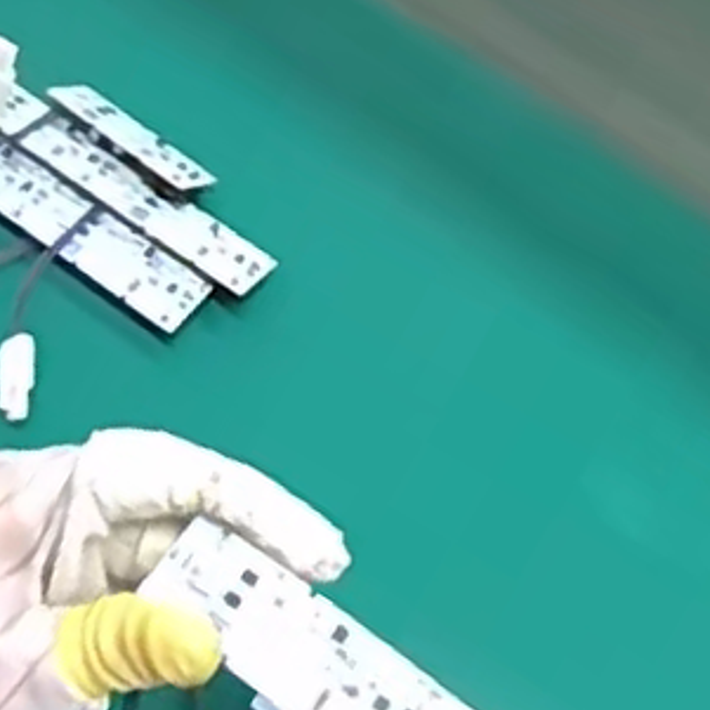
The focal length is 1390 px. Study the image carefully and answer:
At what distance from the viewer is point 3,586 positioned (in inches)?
11.82

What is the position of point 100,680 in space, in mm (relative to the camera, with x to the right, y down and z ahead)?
(-54, 68, 294)

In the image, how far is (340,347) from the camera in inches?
25.93

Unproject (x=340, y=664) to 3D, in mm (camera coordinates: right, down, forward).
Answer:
(-3, 64, 295)

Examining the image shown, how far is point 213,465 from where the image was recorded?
30.2cm

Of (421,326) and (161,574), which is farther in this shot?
(421,326)

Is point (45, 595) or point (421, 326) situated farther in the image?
point (421, 326)

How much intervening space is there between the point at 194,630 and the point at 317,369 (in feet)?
1.25

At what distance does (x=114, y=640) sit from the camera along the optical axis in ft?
0.95

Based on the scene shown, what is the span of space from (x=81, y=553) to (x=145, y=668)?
0.03 m

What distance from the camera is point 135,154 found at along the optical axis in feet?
1.57

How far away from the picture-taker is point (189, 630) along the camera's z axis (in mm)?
281

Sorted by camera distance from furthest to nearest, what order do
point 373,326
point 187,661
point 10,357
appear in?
1. point 373,326
2. point 10,357
3. point 187,661

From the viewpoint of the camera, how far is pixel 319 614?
298 millimetres

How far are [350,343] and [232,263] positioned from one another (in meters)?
0.20

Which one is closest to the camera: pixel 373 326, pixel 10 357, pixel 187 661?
pixel 187 661

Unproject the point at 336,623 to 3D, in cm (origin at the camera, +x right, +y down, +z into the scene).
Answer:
(-0.4, 5.7, 29.8)

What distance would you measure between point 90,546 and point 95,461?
0.02 meters

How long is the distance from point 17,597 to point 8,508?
0.79 inches

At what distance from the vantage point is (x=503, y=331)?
25.61 inches

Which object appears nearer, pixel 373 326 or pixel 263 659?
pixel 263 659

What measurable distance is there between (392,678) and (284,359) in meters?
0.38

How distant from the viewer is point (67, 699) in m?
0.30
